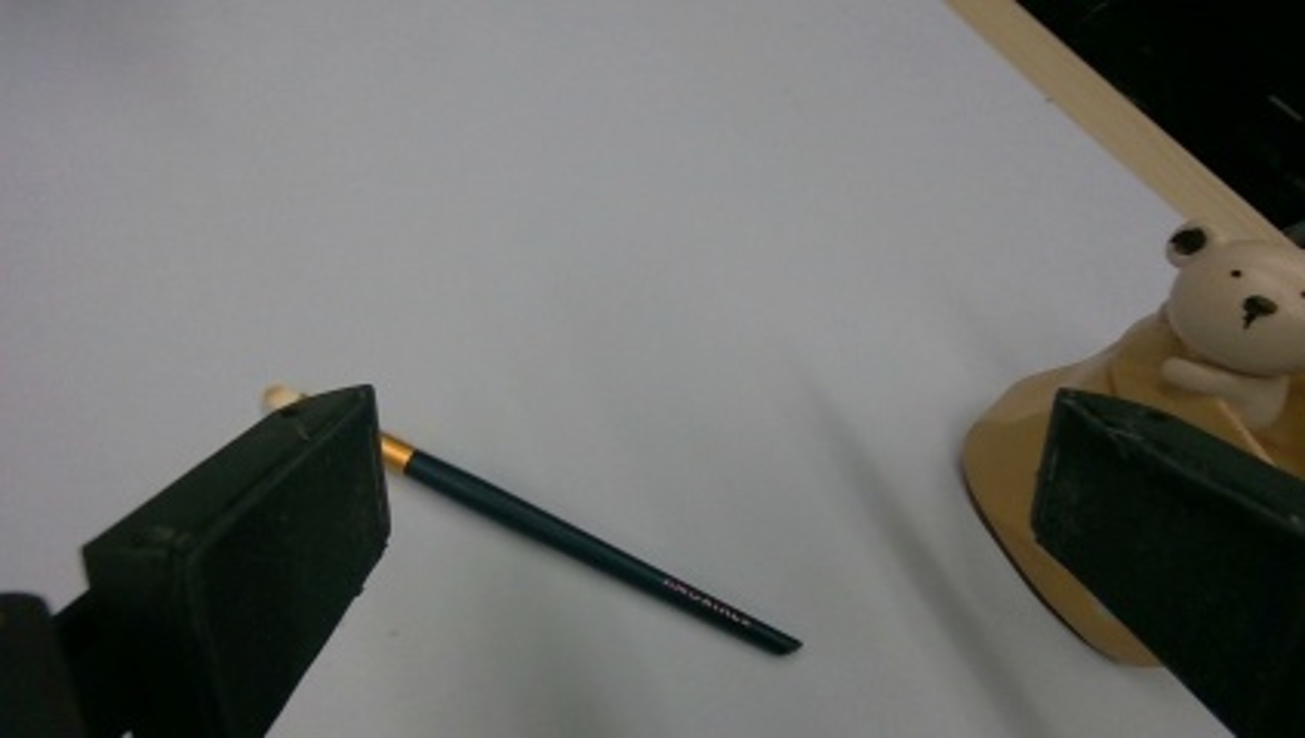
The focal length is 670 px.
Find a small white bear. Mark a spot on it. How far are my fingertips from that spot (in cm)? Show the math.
Where the fingertips would meet: pixel (703, 419), depth ~ 11.2 cm
Small white bear: pixel (1235, 309), depth ~ 12.4 cm
Ahead = object depth - fingertip depth = 12.4 - 11.2 = 1.2 cm
Right of the fingertips ~ 10.0 cm
Down from the fingertips ~ -2.0 cm
Distance = sqrt(ahead**2 + right**2 + down**2) = sqrt(1.2**2 + 10.0**2 + (-2.0)**2) = 10.3 cm
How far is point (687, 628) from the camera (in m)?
0.167
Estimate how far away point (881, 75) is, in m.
0.325
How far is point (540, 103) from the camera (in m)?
0.268
